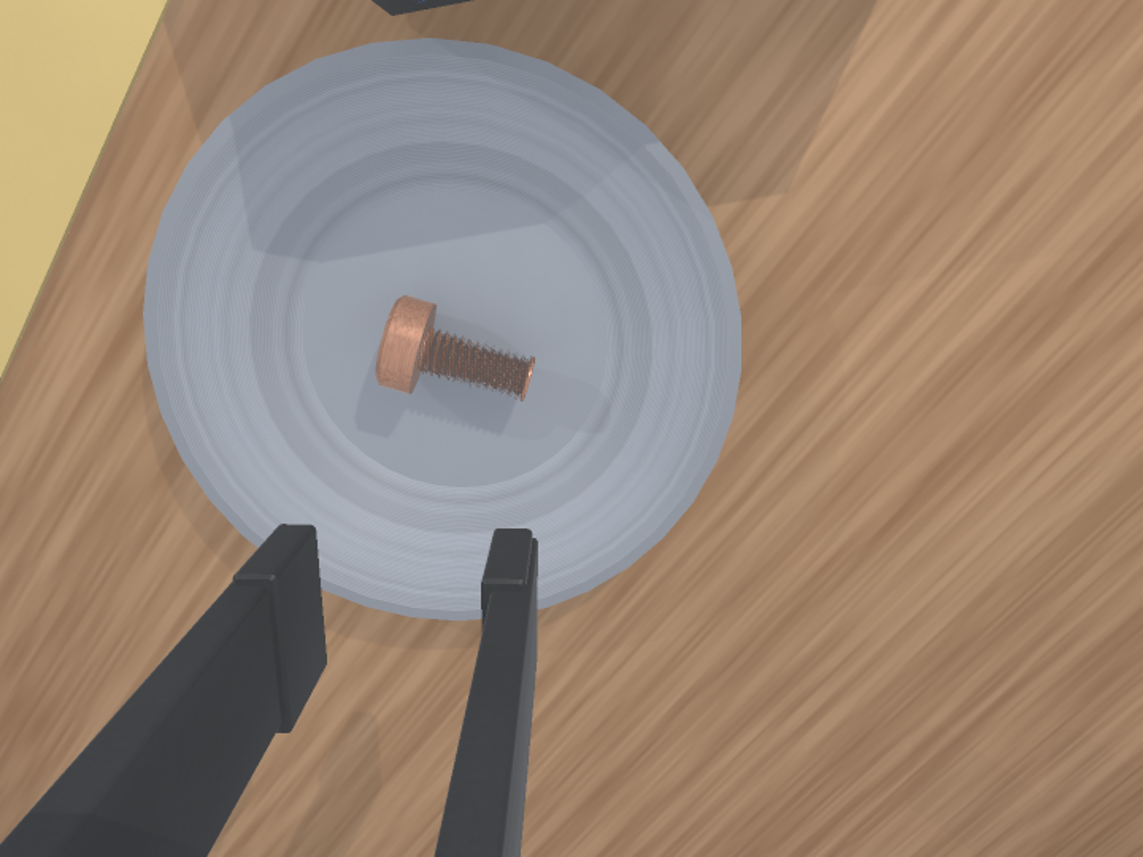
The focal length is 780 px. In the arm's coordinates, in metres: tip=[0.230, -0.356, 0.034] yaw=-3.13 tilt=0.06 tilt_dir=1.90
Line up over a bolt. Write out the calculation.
Bolt: pixel (442, 354)
Where the gripper would land: (471, 413)
Error right in the picture ≈ -0.005 m
Error up in the picture ≈ 0.020 m
Picture right, in the arm's axes = (cos(yaw), sin(yaw)) = (cos(-3.13), sin(-3.13)) = (-1.000, -0.012)
Picture up, in the arm's axes = (-sin(yaw), cos(yaw)) = (0.012, -1.000)
Move = error right × picture right + error up × picture up = -0.005 × (-1.000, -0.012) + 0.020 × (0.012, -1.000) = (0.005, -0.020) m
New position = tip + move = (0.230, -0.356) + (0.005, -0.020) = (0.235, -0.376) m
Distance to move = √(0.005² + (-0.020)²) = 0.021 m
Lined up before moving (within 0.02 m)? 0.021 ≥ 0.02, so no
